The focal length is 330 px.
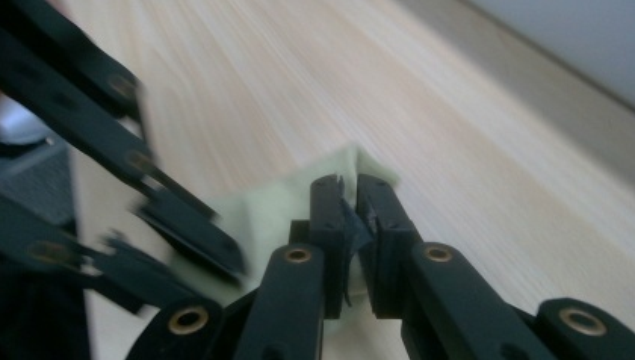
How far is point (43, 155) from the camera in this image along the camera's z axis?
1141 millimetres

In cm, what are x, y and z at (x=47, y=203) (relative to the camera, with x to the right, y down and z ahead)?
(-85.8, 7.4, 103.5)

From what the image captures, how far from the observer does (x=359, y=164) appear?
0.15 meters

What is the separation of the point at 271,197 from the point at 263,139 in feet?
0.17

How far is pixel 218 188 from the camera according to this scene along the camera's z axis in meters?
0.16

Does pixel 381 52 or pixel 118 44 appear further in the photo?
pixel 118 44

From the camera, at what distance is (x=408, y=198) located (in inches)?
5.65

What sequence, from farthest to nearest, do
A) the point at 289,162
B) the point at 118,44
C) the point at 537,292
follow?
the point at 118,44 > the point at 289,162 > the point at 537,292

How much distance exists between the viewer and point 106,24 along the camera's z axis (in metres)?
0.27

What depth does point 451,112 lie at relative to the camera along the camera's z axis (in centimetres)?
16.3

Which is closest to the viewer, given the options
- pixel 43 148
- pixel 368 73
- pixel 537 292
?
pixel 537 292

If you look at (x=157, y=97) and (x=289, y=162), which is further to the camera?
(x=157, y=97)

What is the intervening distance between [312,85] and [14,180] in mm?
1381

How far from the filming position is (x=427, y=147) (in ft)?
0.51

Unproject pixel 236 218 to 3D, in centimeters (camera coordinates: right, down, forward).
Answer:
(-3.1, 1.5, 12.6)

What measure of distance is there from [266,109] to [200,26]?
0.357 ft

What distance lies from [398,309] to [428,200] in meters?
0.08

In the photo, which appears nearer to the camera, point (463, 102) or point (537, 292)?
point (537, 292)

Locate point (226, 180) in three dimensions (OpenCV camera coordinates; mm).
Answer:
(-46, 0, 166)

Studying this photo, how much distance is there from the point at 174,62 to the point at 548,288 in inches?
9.49

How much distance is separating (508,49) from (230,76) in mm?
162

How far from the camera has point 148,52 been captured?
0.23m

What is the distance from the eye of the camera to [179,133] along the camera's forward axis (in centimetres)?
18.8
